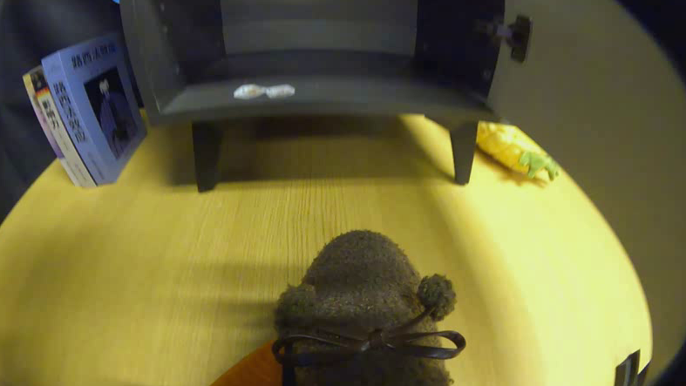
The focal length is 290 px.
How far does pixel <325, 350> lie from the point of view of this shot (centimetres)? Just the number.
9.5
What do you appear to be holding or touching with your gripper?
A fuzzy brown item with a bow
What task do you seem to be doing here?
I seem to be putting a fuzzy brown item into an open cabinet.
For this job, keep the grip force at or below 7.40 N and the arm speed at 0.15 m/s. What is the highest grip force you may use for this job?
The highest grip force I may use is 7.40 N.
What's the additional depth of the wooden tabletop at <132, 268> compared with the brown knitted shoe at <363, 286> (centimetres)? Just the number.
9.2
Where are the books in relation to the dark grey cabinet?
The books are standing to the left of the dark grey cabinet.
